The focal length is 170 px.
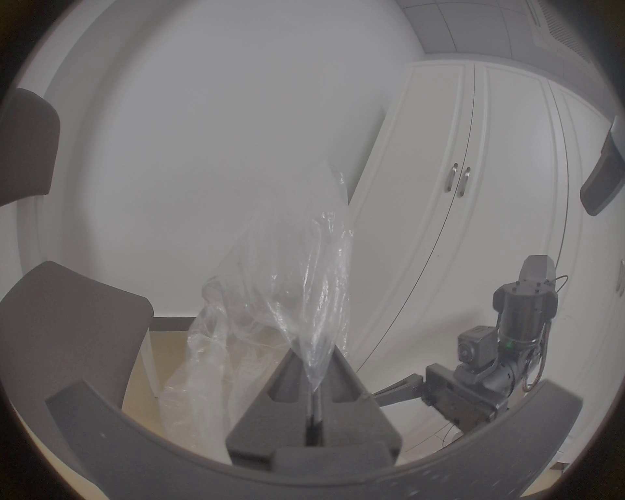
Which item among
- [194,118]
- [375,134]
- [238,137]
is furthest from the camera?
[375,134]

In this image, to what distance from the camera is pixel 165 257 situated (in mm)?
527

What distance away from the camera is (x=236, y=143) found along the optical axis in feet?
1.73

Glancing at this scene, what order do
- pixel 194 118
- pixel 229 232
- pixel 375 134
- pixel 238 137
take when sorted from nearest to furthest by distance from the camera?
1. pixel 194 118
2. pixel 238 137
3. pixel 229 232
4. pixel 375 134

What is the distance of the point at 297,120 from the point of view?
2.025 feet

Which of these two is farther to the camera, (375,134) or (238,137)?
(375,134)

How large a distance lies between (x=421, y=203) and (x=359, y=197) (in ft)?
0.88

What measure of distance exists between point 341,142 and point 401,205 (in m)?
0.50

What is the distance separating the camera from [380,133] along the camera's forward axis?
25.41 inches

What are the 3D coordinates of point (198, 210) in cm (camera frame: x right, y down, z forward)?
(-42.5, -15.0, 54.7)

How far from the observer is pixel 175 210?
0.49m

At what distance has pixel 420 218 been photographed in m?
0.52

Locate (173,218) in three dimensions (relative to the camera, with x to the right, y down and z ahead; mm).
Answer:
(-503, -116, 498)

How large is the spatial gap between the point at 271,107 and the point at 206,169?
0.35 metres

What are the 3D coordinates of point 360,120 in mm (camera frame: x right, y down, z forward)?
(276, -746, 803)

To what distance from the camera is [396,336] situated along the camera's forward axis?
20.07 inches

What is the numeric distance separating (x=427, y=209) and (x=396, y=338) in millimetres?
457

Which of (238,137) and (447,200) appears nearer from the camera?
(447,200)

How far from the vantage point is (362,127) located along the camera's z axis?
2.756 ft

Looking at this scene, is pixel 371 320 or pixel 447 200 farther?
pixel 371 320

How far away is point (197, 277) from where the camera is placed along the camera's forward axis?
64.2 centimetres

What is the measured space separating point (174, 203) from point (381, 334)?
873 millimetres

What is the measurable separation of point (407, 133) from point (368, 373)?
981mm
